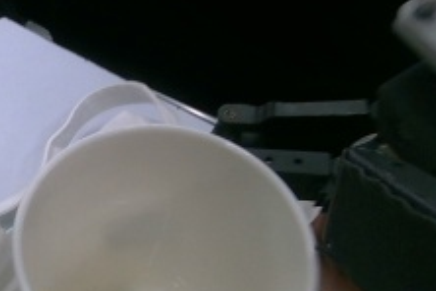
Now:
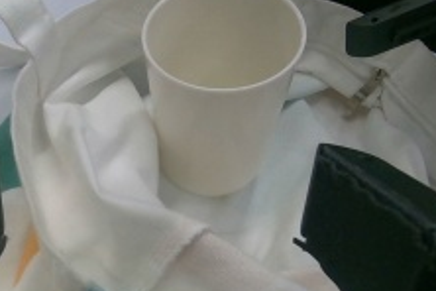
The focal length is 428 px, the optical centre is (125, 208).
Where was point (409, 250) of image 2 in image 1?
on the gripper
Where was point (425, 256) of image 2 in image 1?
on the gripper
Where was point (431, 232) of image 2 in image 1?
on the gripper
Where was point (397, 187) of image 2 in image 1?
on the gripper
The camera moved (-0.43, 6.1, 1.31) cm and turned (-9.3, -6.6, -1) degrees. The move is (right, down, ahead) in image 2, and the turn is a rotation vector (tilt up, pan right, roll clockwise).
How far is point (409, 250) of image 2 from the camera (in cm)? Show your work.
Same point in image 1: it moves with the camera, so can't triangulate
Depth ≈ 7.4 cm
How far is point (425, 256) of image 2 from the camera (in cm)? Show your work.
Same point in image 1: it moves with the camera, so can't triangulate
Depth ≈ 7.1 cm
